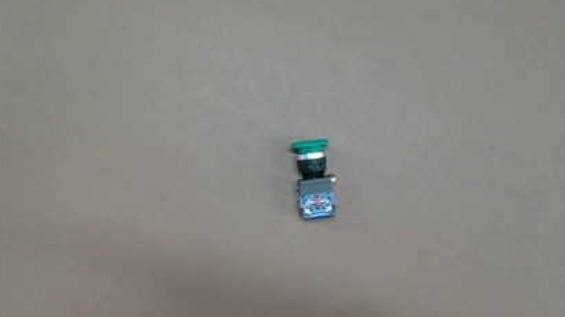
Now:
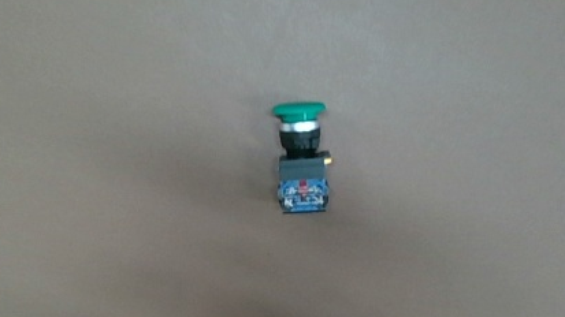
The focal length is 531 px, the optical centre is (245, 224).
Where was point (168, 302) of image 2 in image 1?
[217, 298]
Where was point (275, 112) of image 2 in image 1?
[292, 148]
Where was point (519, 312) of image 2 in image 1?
[484, 286]
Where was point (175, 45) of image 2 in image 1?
[217, 105]
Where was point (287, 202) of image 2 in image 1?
[306, 211]
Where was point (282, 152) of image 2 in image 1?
[299, 177]
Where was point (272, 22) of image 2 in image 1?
[286, 86]
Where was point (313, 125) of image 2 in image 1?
[321, 154]
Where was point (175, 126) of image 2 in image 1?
[219, 162]
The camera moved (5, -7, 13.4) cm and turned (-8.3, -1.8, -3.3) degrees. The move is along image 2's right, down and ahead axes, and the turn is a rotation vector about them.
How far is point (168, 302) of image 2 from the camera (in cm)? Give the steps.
Match in image 1: (217, 298)
Lens distortion: small
Without the rotation = (217, 298) rotated by (8.3, 1.8, 3.3) degrees = (232, 219)
Disparity in y = 219 - 302 = -83 px
Pixels from centre = 219 - 224 = -5 px
Depth = (focal length · move down - pixels from centre · move ahead) / disparity = (531 · (-7) - (-5) · 13.4) / (-83) = (-3717 - (-67)) / (-83) = -3650 / (-83) = 44.0 cm
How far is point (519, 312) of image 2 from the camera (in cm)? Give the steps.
Match in image 1: (484, 286)
Lens distortion: small
Without the rotation = (484, 286) rotated by (8.3, 1.8, 3.3) degrees = (500, 223)
Disparity in y = 223 - 312 = -89 px
Pixels from centre = 223 - 224 = -1 px
Depth = (focal length · move down - pixels from centre · move ahead) / disparity = (531 · (-7) - (-1) · 13.4) / (-89) = (-3717 - (-13.4)) / (-89) = -3703.6 / (-89) = 41.6 cm
